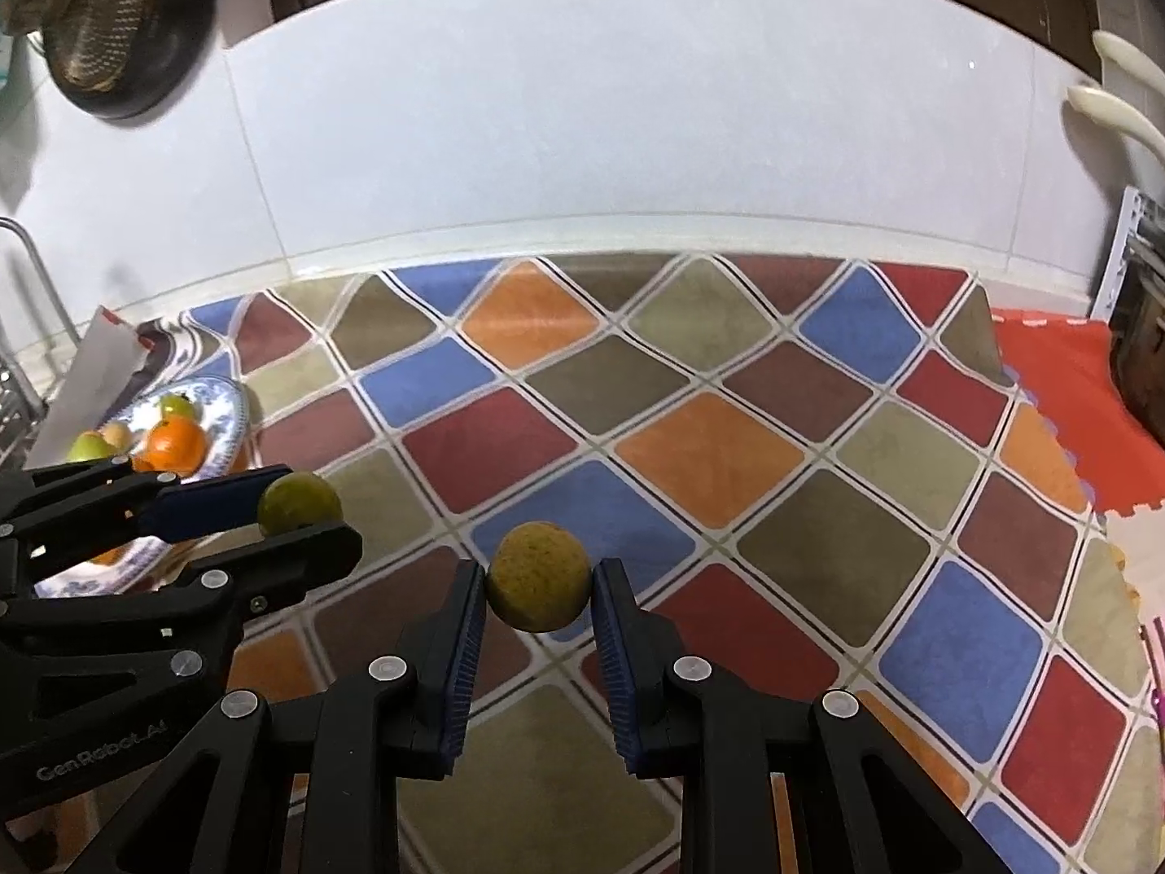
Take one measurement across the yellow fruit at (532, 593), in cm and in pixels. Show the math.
Actual span ≈ 2.6 cm
Endpoints: (514, 628), (566, 530)
Span in pixels = √((566 − 514)² + (628 − 530)²) = 111 px
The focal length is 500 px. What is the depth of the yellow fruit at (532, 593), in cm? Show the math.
Depth = focal length × actual span ÷ span in pixels = 500 × 2.6 ÷ 111 = 11.7 cm
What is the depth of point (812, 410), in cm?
23.2
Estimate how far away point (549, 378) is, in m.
0.278
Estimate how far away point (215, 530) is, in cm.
14.0
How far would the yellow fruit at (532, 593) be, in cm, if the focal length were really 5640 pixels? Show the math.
Depth = focal length × actual span ÷ span in pixels = 5640 × 2.6 ÷ 111 = 132.1 cm
